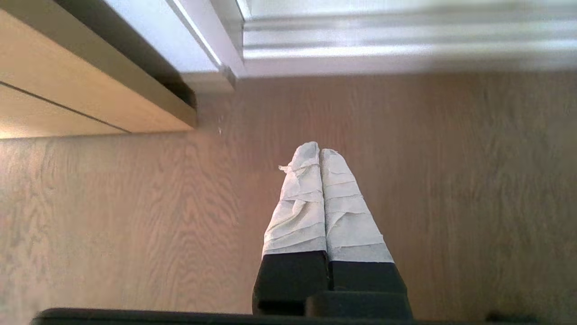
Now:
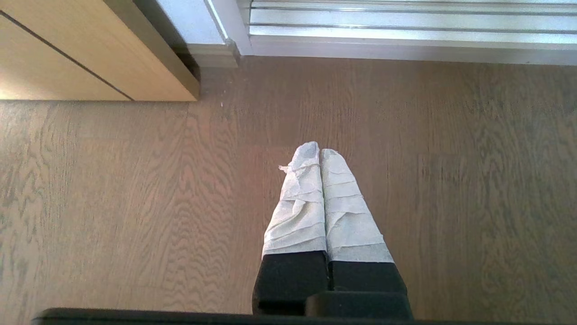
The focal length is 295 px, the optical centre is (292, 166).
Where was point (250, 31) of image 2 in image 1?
[244, 55]
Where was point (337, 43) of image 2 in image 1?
[336, 60]
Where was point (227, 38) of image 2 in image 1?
[220, 64]
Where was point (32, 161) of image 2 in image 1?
[34, 200]
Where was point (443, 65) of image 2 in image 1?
[448, 75]
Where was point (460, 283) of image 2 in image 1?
[475, 303]
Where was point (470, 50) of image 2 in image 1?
[476, 59]
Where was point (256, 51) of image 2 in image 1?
[252, 73]
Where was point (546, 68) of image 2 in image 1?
[559, 71]
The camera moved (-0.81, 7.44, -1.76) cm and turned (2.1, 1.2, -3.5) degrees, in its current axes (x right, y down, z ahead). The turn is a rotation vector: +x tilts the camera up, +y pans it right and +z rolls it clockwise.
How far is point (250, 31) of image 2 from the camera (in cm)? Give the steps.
In image 1: (244, 55)
Lens distortion: small
Corrected for the turn = (244, 55) rotated by (-2.1, -1.2, 3.5) degrees = (245, 64)
Parallax in y = 64 - 31 = 33 px
Pixels from centre = 64 - 166 = -102 px
Depth = (focal length × move down - pixels from centre × move ahead) / parallax = (295 × 7.44 - (-102) × (-1.76)) / 33 = (2194.8 - 179.52) / 33 = 2015.28 / 33 = 61.1 cm
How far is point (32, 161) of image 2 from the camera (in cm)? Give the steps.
In image 1: (34, 200)
Lens distortion: too large to triangulate
Depth by eye ≈ 64.9 cm
